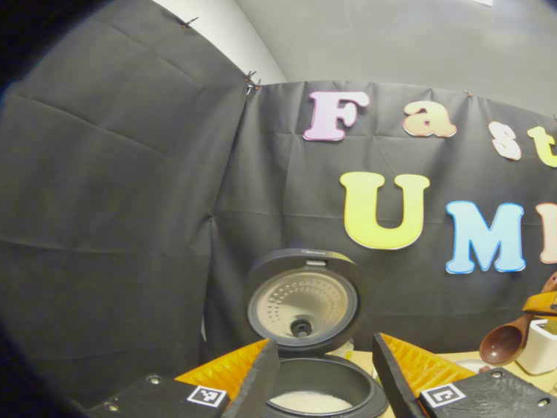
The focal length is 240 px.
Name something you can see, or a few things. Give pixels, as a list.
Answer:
- open rice cooker (315, 402)
- white chopstick holder (543, 351)

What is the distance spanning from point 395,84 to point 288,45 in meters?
2.147

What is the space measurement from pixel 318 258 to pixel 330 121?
3.089 feet

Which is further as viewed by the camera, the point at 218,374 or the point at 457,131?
the point at 457,131

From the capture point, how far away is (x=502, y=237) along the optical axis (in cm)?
62.7

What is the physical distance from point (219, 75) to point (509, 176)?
5.204ft

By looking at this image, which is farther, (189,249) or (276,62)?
(276,62)

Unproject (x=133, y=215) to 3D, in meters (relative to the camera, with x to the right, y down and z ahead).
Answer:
(-0.505, 0.016, 0.706)

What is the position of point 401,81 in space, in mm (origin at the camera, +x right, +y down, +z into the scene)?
(1400, -1834, 2221)

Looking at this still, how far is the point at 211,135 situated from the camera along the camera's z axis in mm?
1077

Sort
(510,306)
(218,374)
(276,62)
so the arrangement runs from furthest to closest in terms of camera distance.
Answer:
(276,62), (510,306), (218,374)

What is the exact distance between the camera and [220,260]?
0.997 meters

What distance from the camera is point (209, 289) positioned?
981 millimetres

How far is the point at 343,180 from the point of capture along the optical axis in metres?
0.956

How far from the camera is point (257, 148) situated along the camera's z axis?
1.147 m

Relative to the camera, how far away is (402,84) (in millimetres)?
1049

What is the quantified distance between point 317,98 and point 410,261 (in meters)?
1.062

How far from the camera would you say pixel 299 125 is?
3.736ft
